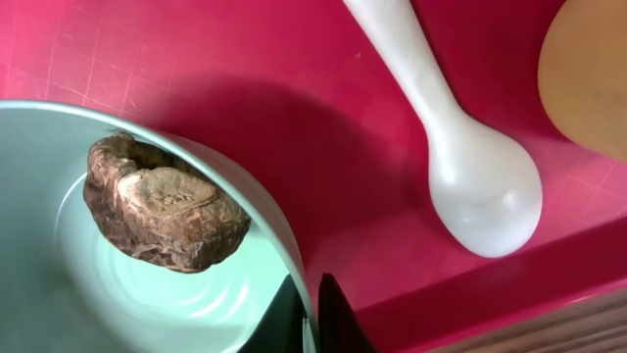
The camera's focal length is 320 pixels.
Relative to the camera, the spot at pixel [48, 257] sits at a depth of 4 inches.
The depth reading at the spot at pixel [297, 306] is 3 inches.
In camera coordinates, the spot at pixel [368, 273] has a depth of 5 inches.
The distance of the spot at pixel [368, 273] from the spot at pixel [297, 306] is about 2 inches.
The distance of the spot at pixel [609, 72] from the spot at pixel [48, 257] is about 7 inches.
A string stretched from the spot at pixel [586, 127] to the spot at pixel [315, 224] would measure 3 inches.
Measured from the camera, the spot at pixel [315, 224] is 4 inches away.
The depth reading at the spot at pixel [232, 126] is 4 inches.
